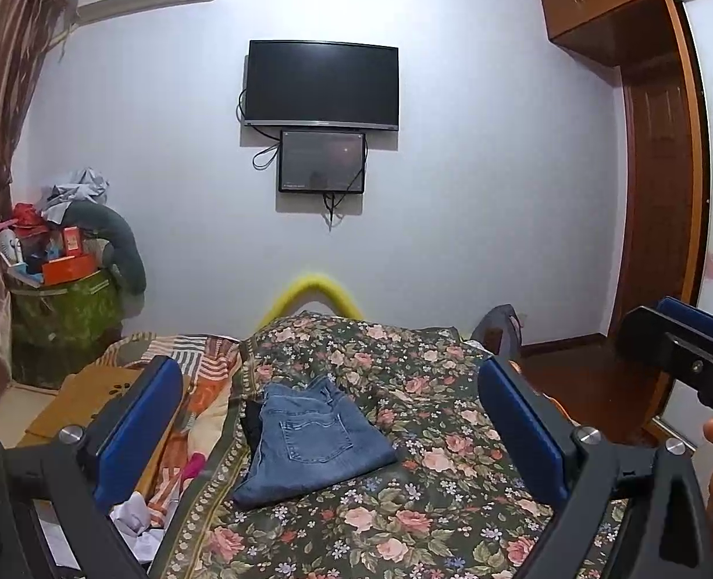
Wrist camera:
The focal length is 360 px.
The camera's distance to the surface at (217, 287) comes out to 6 ft.
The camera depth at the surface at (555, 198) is 6 ft.
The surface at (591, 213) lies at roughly 7 ft from the camera.
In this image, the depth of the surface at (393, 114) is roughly 5 ft.
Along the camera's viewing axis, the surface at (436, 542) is 1 ft out.
